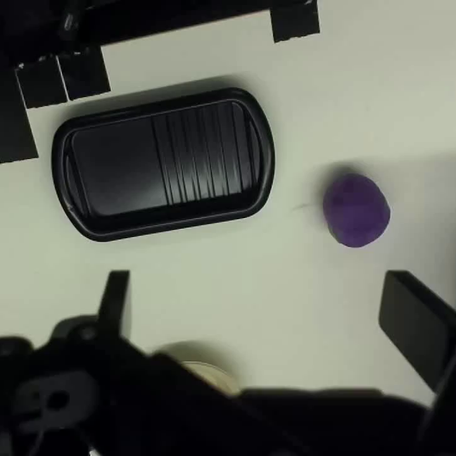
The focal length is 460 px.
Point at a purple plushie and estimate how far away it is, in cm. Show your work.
Position in the image: (356, 210)
Edges: (339, 177), (371, 242)
Apparent size = sqrt((371 - 339)^2 + (242 - 177)^2) = 72 px
Actual size: about 8.7 cm
Depth = focal length * actual size / apparent size = 460 * 8.7 / 72 = 55.6 cm
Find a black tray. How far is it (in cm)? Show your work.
Position in the image: (128, 168)
Edges: (54, 187), (273, 145)
Apparent size = sqrt((273 - 54)^2 + (187 - 145)^2) = 223 px
Actual size: about 26.6 cm
Depth = focal length * actual size / apparent size = 460 * 26.6 / 223 = 54.9 cm
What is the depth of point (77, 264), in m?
0.627
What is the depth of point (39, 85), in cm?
53.9
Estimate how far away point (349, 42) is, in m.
0.514
